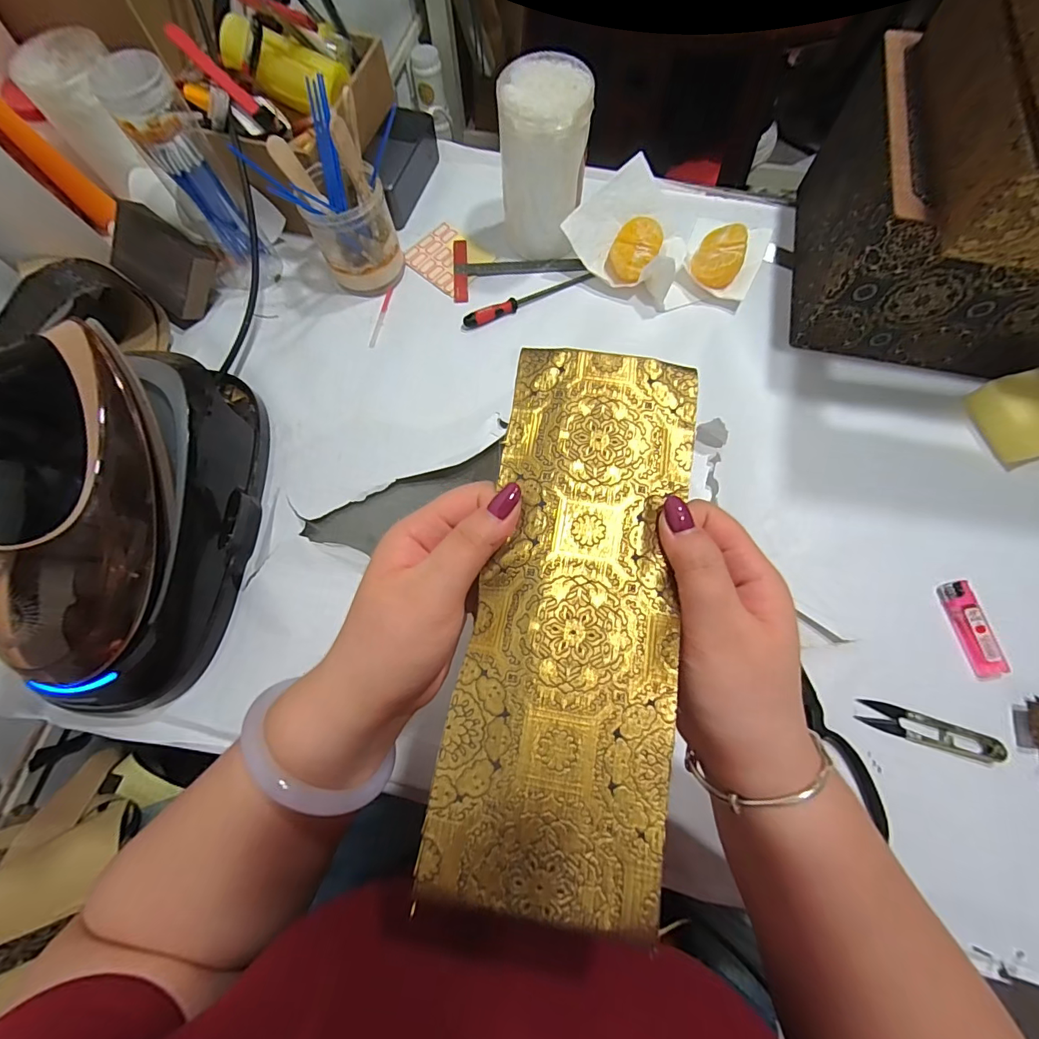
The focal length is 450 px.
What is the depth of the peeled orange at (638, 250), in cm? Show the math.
Edge pixels: (657, 220), (612, 279)
Physical size ≈ 8.0 cm
Apparent size = √((657 - 612)² + (279 - 220)²) = 74 px
Depth = focal length × physical size / apparent size = 450 × 8.0 / 74 = 48.6 cm
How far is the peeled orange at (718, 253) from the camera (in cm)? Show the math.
Edge pixels: (743, 224), (700, 285)
Physical size ≈ 7.9 cm
Apparent size = √((743 - 700)² + (285 - 224)²) = 75 px
Depth = focal length × physical size / apparent size = 450 × 7.9 / 75 = 47.4 cm
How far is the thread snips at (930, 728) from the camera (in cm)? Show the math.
Edge pixels: (859, 704), (1008, 754)
Physical size ≈ 12.3 cm
Apparent size = √((1008 - 859)² + (754 - 704)²) = 157 px
Depth = focal length × physical size / apparent size = 450 × 12.3 / 157 = 35.3 cm
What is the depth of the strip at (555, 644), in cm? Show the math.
Edge pixels: (613, 354), (533, 920)
Physical size ≈ 26.0 cm
Apparent size = √((613 - 533)² + (920 - 354)²) = 572 px
Depth = focal length × physical size / apparent size = 450 × 26.0 / 572 = 20.5 cm
